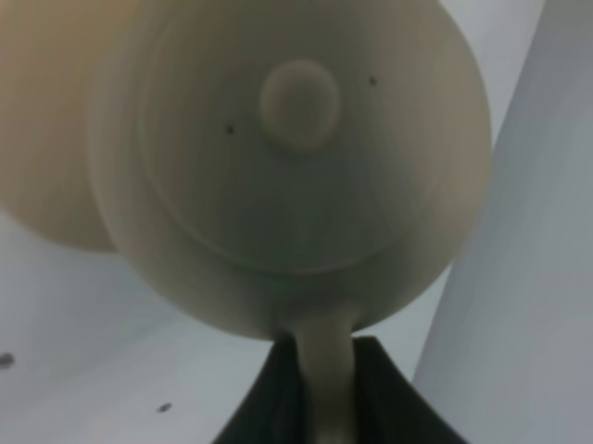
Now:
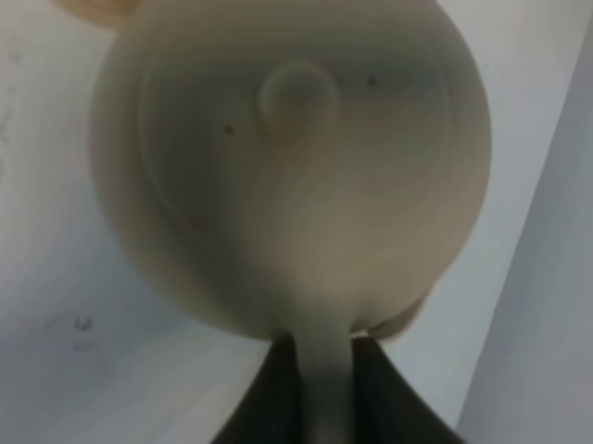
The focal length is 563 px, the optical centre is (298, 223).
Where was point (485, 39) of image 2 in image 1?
out of view
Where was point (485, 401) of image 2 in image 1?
[520, 147]
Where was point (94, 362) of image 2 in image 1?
out of view
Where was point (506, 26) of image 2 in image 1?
out of view
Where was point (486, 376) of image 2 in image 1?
[525, 110]
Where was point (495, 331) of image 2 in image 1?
[543, 38]
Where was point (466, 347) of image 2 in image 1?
[485, 51]
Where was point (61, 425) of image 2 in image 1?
out of view
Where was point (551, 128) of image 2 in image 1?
out of view
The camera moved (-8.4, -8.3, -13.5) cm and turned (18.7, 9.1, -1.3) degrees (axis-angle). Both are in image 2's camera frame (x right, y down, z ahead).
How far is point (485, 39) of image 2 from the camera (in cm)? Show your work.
Same point in image 1: out of view, so can't triangulate
Depth by eye ~ 32.0 cm
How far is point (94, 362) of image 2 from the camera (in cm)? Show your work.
Same point in image 1: out of view, so can't triangulate
Depth by eye ~ 21.2 cm
